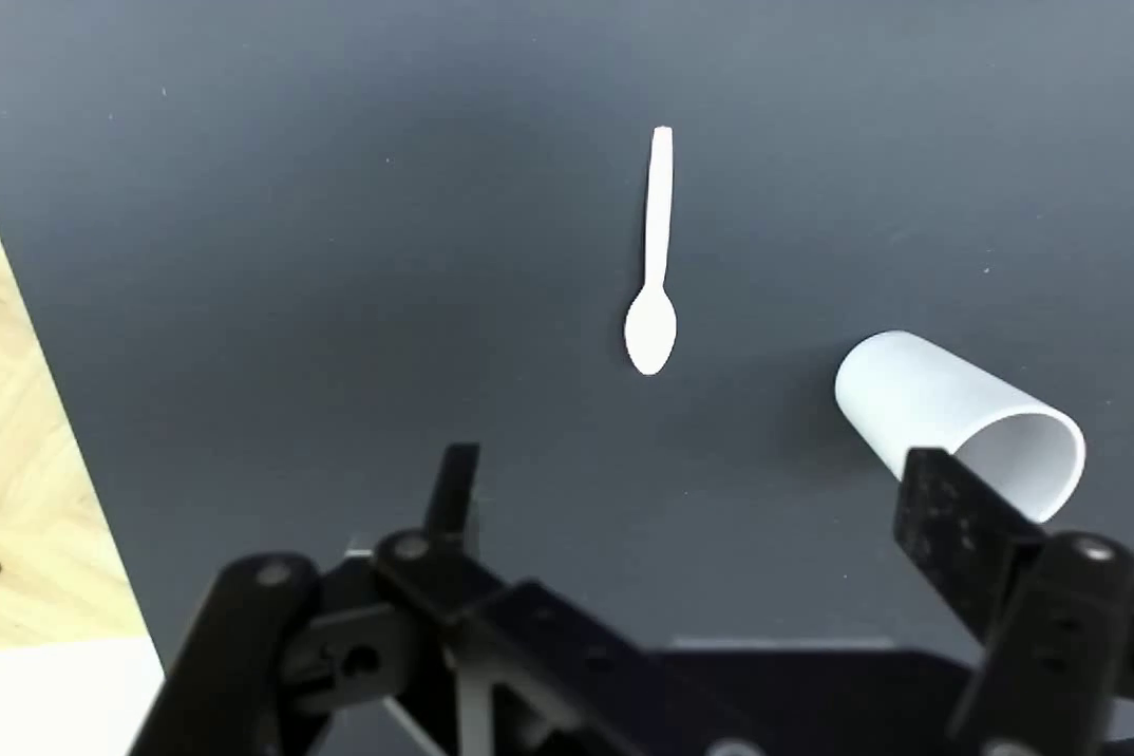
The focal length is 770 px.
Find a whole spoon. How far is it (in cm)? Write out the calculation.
Pixel: (655, 252)
Endpoints: (649, 157), (649, 375)
Apparent size = 375 − 157 = 218 px
True size ≈ 13.4 cm
Depth = focal length × true size / apparent size = 770 × 13.4 / 218 = 47.3 cm
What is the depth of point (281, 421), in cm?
48.1
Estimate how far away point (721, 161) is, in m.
0.449
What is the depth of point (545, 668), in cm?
8.4
